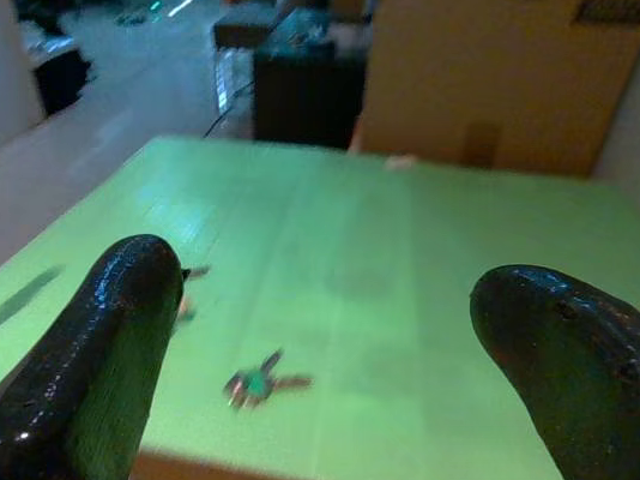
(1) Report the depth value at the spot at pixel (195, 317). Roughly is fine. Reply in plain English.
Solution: Close to 0.39 metres.
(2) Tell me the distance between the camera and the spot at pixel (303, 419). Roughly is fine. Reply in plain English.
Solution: It's about 0.32 metres away.
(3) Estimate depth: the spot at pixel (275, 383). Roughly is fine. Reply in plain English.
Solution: Approximately 0.34 metres.
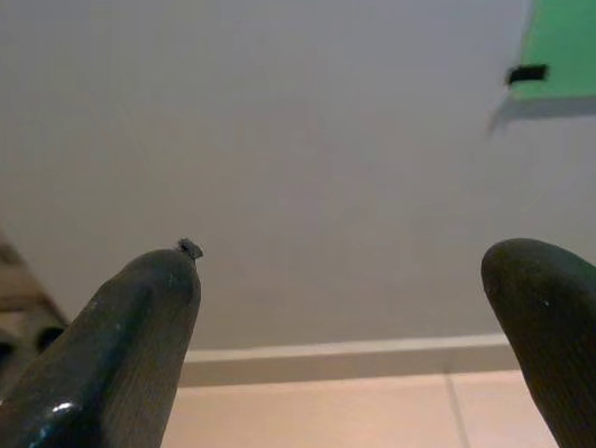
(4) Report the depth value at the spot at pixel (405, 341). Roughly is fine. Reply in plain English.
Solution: Close to 0.87 metres.
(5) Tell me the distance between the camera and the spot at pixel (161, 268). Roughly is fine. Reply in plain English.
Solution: It's about 0.08 metres away.
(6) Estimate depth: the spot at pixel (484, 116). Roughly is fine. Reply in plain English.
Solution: Approximately 0.53 metres.
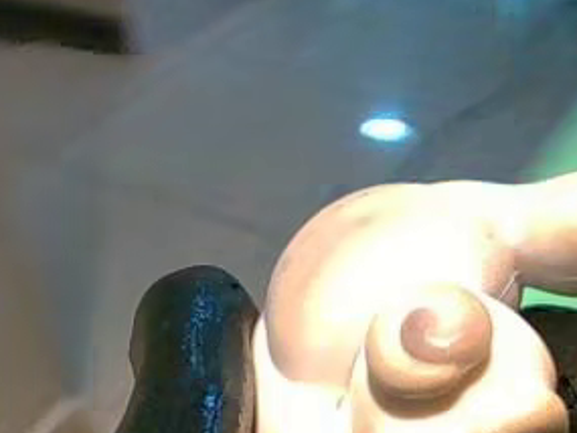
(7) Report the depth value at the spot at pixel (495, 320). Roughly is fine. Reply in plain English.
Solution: Close to 0.08 metres.
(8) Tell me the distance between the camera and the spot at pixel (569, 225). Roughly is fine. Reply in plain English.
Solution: It's about 0.10 metres away.
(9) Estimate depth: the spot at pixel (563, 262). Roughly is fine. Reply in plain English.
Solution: Approximately 0.10 metres.
